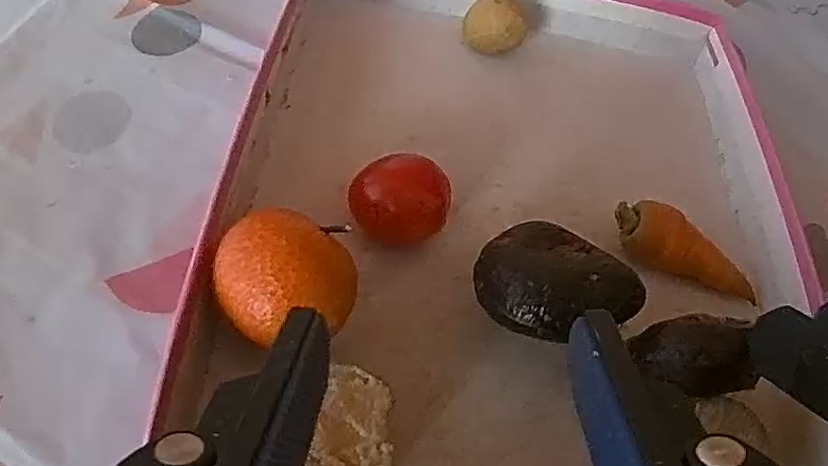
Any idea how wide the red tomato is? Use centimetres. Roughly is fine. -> 3
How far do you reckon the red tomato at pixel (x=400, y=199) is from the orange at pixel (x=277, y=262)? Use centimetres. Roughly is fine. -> 5
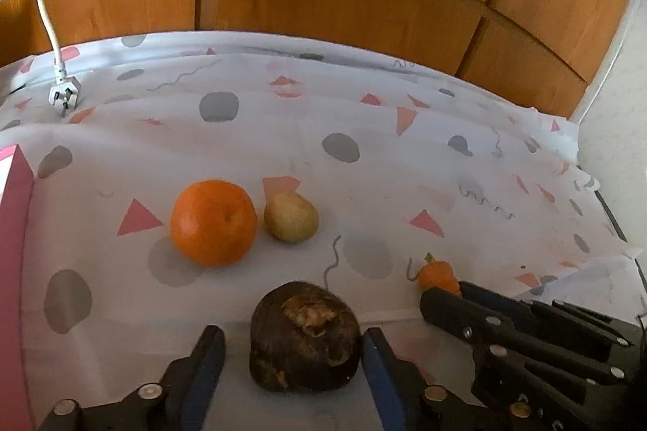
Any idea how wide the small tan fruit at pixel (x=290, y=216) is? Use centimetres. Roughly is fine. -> 3
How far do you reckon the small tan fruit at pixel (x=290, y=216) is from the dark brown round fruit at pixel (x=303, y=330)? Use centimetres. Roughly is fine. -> 6
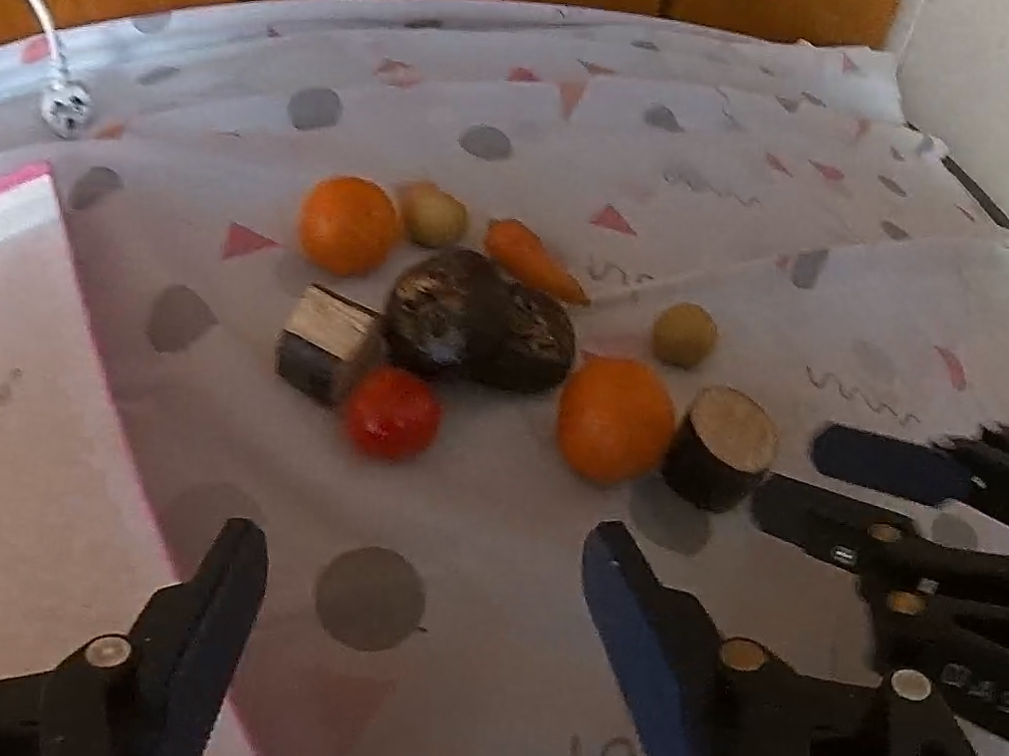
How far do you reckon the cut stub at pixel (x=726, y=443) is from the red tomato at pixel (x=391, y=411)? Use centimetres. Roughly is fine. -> 11
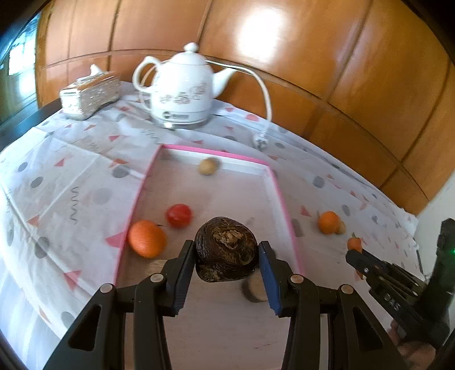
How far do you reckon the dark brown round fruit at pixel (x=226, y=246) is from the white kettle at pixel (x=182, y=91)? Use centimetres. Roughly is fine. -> 32
